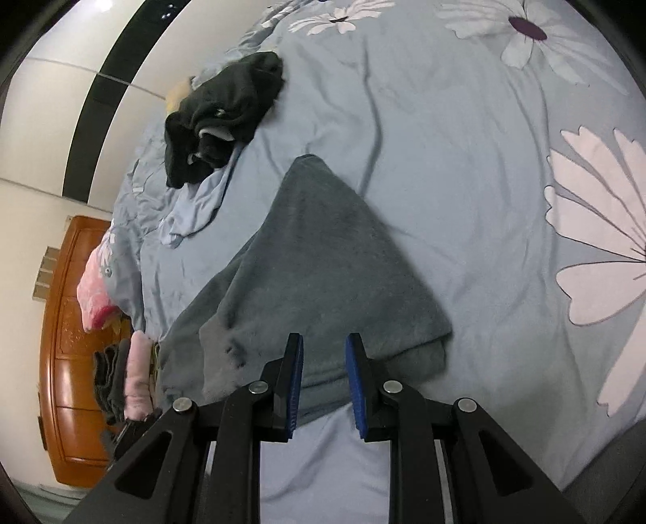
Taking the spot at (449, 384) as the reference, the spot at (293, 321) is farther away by 6 cm.
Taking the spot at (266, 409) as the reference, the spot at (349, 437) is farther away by 9 cm.
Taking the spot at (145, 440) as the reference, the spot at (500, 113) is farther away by 8 cm.
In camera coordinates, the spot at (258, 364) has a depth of 21 cm.
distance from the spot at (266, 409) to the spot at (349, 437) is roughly 13 cm
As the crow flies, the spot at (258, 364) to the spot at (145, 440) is 16 cm.
